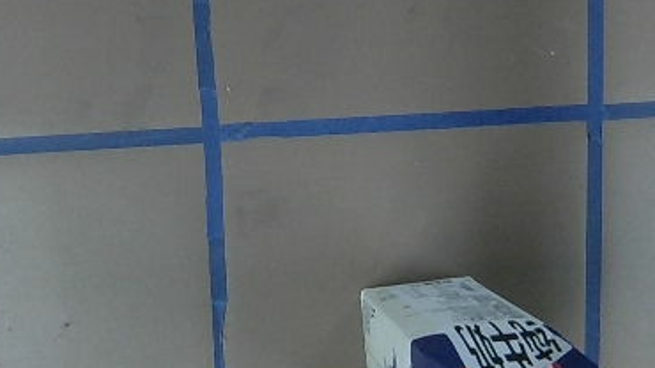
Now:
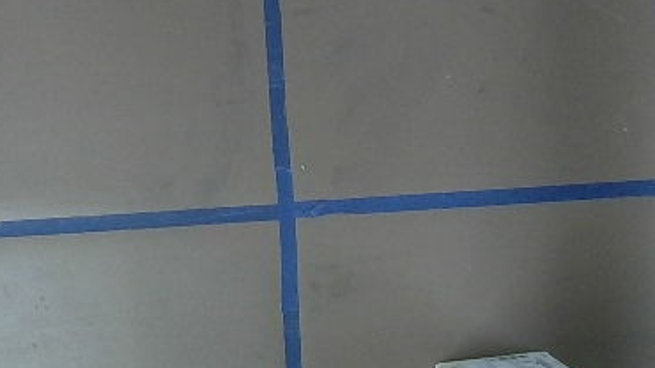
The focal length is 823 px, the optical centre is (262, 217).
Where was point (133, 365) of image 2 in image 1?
[53, 293]
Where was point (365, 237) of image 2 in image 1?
[292, 162]
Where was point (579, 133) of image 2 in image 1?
[508, 56]
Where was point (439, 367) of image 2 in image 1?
[365, 292]
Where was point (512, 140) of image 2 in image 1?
[441, 63]
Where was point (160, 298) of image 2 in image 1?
[80, 224]
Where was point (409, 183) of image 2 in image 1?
[337, 106]
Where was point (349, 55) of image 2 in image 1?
out of view
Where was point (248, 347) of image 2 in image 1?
[172, 274]
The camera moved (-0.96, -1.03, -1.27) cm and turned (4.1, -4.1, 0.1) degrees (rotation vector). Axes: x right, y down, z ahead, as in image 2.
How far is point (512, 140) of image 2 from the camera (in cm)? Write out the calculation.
Same point in image 1: (441, 63)
Lens distortion: small
Without the rotation = (441, 63) rotated by (-4.1, 4.1, -0.1) degrees = (501, 121)
Parallax in y = 121 - 140 = -19 px
Pixels from centre = 121 - 217 = -96 px
Depth = (focal length * move down - pixels from centre * move ahead) / parallax = (823 * (-1.03) - (-96) * (-1.27)) / (-19) = (-847.69 - 121.92) / (-19) = -969.61 / (-19) = 51.0 cm
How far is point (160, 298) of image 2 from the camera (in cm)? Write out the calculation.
Same point in image 1: (80, 224)
Lens distortion: small
Without the rotation = (80, 224) rotated by (-4.1, 4.1, -0.1) degrees = (141, 283)
Parallax in x = 141 - 160 = -19 px
Pixels from centre = 141 - 262 = -121 px
Depth = (focal length * move right - pixels from centre * move ahead) / parallax = (823 * (-0.96) - (-121) * (-1.27)) / (-19) = (-790.08 - 153.67) / (-19) = -943.75 / (-19) = 49.7 cm
